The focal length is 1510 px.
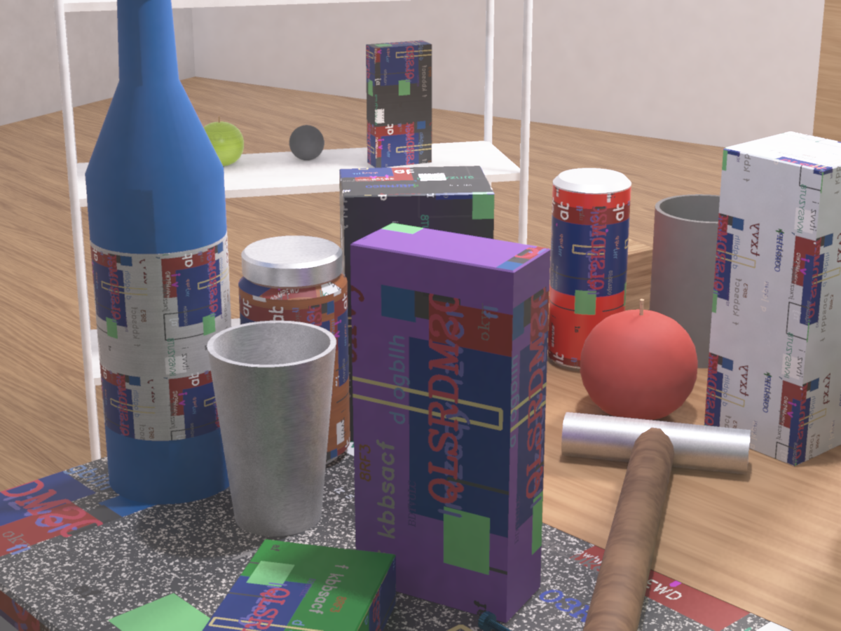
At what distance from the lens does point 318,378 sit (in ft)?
2.628

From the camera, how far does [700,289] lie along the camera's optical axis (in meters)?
1.039

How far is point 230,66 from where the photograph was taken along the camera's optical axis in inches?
220.17

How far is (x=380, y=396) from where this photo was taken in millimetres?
740

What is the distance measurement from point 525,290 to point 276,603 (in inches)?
7.36

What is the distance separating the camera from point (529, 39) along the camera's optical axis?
2.141 meters

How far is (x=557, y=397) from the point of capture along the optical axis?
101.0 cm

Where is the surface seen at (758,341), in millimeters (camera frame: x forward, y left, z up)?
(908, -203, -15)

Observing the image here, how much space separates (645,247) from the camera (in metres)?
1.151

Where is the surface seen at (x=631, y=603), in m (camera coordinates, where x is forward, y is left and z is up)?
(0.719, -0.100, -0.137)

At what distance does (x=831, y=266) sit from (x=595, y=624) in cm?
29.4

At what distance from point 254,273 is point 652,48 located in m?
3.972

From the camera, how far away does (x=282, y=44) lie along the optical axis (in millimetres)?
5434

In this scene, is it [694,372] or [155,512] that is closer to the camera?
[155,512]

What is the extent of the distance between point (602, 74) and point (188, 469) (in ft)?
13.396

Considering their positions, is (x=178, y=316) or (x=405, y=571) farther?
(x=178, y=316)

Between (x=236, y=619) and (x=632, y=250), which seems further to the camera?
(x=632, y=250)

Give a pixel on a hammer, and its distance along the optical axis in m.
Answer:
(643, 496), 0.817 m
